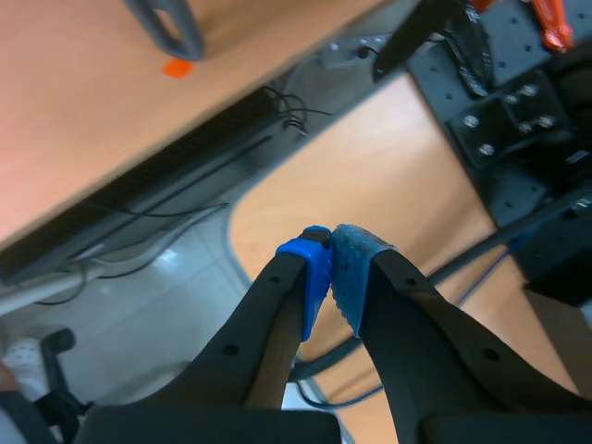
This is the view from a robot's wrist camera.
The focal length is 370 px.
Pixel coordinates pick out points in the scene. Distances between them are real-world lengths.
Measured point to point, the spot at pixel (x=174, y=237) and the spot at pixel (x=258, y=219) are 85.7 centimetres apart.
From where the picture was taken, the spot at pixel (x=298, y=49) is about 36.0 centimetres away.
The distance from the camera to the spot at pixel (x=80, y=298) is 113.5 centimetres.
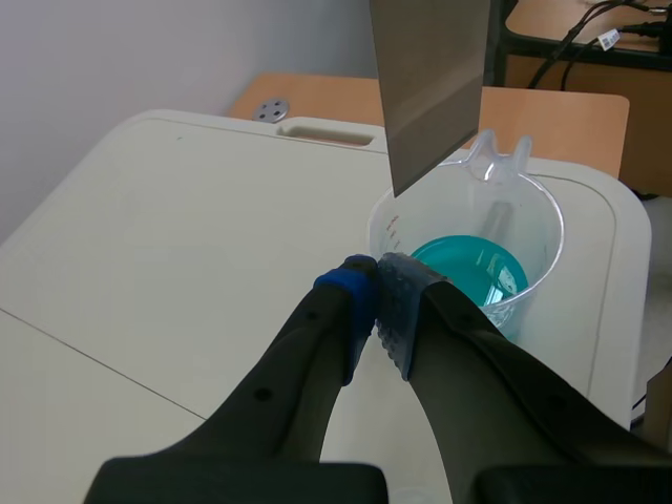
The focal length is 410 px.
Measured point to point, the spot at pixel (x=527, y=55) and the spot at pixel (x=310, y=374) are 90.9 centimetres apart.
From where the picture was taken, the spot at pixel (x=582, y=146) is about 60.5 centimetres away.
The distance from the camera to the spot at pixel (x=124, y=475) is 4.0 centimetres.
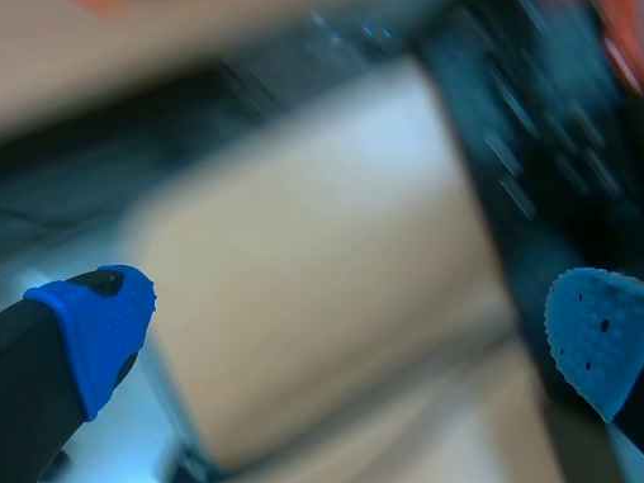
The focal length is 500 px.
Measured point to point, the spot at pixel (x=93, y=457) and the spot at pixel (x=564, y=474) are 102.4 centimetres apart.
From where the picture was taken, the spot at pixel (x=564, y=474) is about 37.3 centimetres away.
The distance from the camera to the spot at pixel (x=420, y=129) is 35.7 centimetres.
